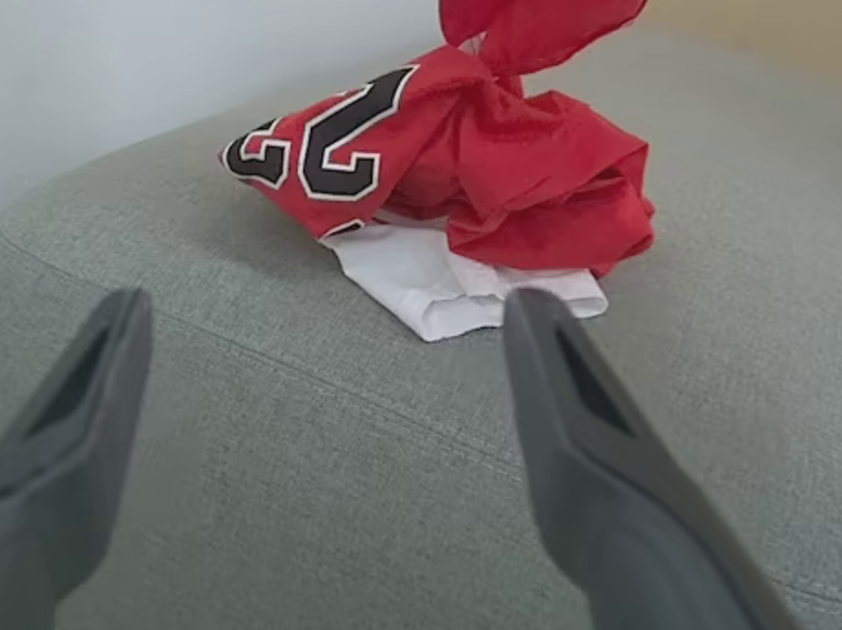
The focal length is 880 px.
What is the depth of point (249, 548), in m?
0.41
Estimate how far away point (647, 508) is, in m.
0.08
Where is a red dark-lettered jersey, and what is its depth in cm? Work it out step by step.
Position in the image: (435, 145)
Endpoints: (269, 122), (640, 184)
Size in the image = √((640 − 269)² + (184 − 122)²) = 376 px
Actual size ≈ 18.9 cm
Depth = focal length × actual size / size in the image = 880 × 18.9 / 376 = 44.2 cm
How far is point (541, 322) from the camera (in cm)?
10.6
